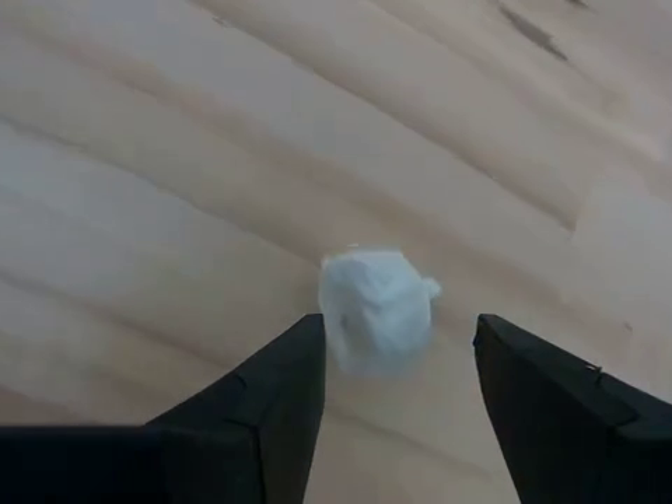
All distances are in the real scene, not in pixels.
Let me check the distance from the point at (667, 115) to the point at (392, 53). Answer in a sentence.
Measured point to point, the point at (667, 115) and the point at (392, 53) are 10.2 centimeters apart.
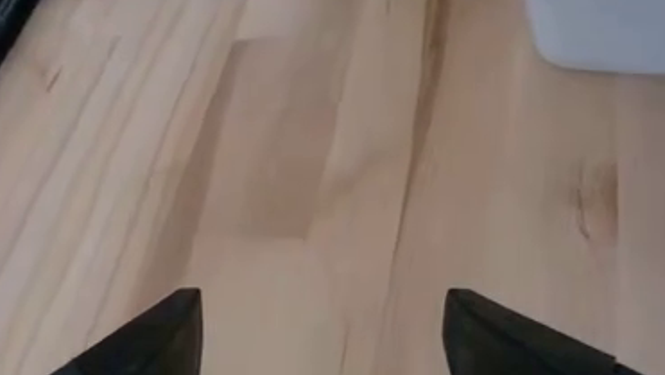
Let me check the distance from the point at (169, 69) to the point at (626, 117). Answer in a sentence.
Measured point to point, the point at (169, 69) and the point at (626, 117) are 28.7 centimeters apart.
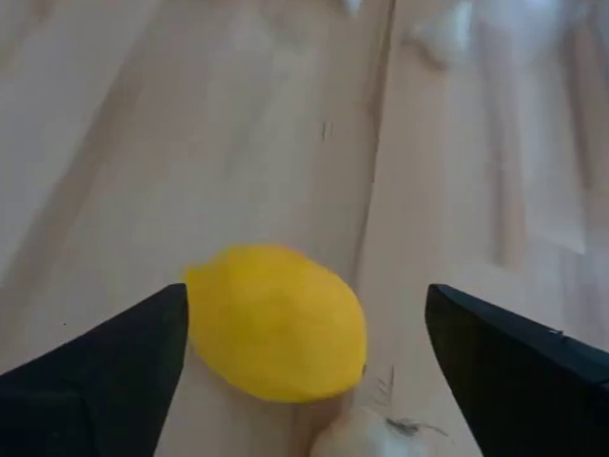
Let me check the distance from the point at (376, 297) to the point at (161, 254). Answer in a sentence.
Measured point to point, the point at (376, 297) and the point at (161, 254) are 9.7 centimeters apart.
